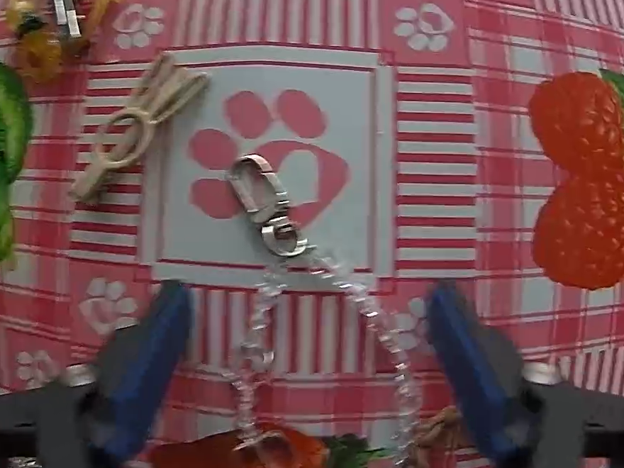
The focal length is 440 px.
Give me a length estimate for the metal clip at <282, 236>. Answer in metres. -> approx. 0.03 m
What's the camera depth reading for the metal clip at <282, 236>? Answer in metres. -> approx. 0.12 m
